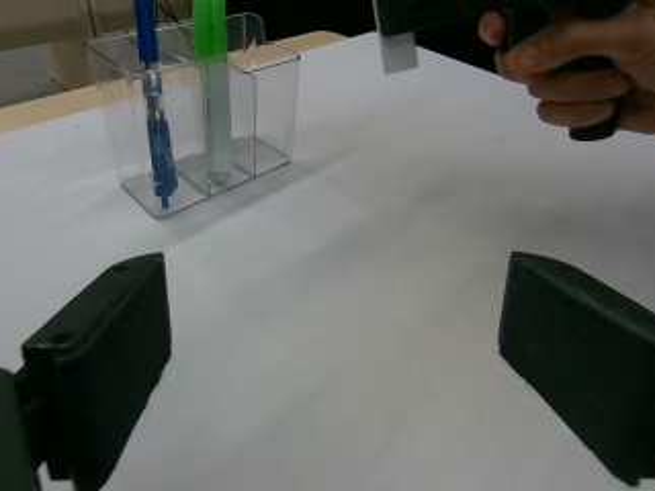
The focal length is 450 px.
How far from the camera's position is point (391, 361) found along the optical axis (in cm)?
23.7

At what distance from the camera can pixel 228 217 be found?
309mm

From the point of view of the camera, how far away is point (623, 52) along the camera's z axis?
0.743ft

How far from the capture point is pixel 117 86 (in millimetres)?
248

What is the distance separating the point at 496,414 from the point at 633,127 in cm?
18.6

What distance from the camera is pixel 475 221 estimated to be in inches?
13.26

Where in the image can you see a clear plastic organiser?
(271,78)

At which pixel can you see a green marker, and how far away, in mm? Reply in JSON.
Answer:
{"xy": [215, 93], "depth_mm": 273}

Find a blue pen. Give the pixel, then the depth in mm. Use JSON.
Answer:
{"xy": [154, 113], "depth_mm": 250}

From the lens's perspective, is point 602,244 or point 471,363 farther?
point 602,244

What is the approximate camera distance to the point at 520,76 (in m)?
0.26

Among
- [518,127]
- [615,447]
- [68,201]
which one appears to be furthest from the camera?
[518,127]

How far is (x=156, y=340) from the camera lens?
0.09 metres

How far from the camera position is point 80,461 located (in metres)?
0.07

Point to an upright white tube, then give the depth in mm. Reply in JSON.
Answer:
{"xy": [398, 50], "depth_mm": 256}

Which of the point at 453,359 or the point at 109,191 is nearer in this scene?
the point at 453,359

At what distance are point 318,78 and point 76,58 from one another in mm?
1590

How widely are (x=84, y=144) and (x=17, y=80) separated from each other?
2143 millimetres

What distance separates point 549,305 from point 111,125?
0.923 ft

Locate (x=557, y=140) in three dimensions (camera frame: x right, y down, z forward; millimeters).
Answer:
(228, -105, 453)

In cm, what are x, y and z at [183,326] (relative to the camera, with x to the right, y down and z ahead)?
(-7.9, 4.4, 23.7)
